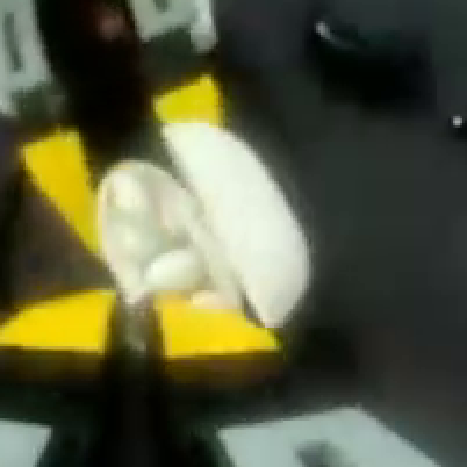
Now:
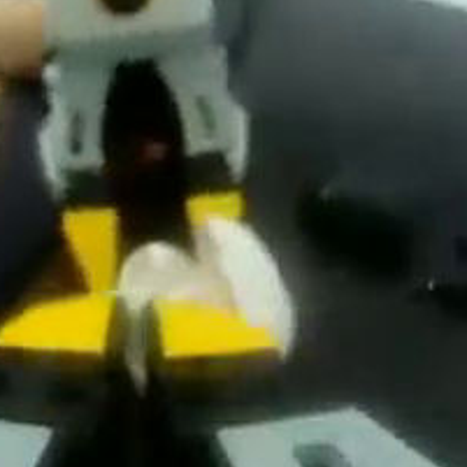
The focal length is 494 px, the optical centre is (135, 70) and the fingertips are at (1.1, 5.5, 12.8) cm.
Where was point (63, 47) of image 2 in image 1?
out of view
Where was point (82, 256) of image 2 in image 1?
[51, 192]
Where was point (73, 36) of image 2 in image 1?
out of view
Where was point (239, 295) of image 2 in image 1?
[230, 226]
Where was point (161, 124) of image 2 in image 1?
[109, 0]
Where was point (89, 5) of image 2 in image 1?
out of view
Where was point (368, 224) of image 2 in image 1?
[372, 57]
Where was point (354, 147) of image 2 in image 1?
out of view
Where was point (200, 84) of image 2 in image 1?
out of view
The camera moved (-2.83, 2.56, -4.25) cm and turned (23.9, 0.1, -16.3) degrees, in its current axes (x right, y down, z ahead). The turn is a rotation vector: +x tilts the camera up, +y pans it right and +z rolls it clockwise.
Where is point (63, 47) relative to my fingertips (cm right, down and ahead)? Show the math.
Same point in image 1: out of view, so can't triangulate
Estimated depth ≈ 23.4 cm
Right of the camera = (x - centre x) * depth / focal length = (63 - 135) * 23.4 / 494 = -3.4 cm
Down from the camera = (y - centre y) * depth / focal length = (47 - 70) * 23.4 / 494 = -1.1 cm
From the fingertips = (right, down, depth) - fingertips = (-3.4, -1.1, 23.4) - (1.1, 5.5, 12.8) = (-4.5, -6.6, 10.6) cm
Would the fingertips close on that exact spot? no
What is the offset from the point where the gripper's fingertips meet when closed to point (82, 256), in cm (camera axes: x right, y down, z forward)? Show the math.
Same point in image 1: (51, 192)
Lens distortion: significant, but it mostly cancels in the depth
With the camera's turn undone = (51, 192) rotated by (-23.9, -0.1, 16.3) degrees = (-39, 411)
Disparity in y = 411 - 256 = 155 px
Pixels from centre = 411 - 70 = 341 px
Depth = (focal length * move down - pixels from centre * move ahead) / disparity = (494 * 2.56 - 341 * (-4.25)) / 155 = (1264.64 - (-1449.25)) / 155 = 2713.89 / 155 = 17.5 cm
Right of the camera ≈ -2.0 cm
Down from the camera ≈ 7.0 cm
From the fingertips = (right, down, depth) - fingertips = (-2.0, 7.0, 17.5) - (1.1, 5.5, 12.8) = (-3.1, 1.5, 4.7) cm
Would the fingertips close on that exact spot? no
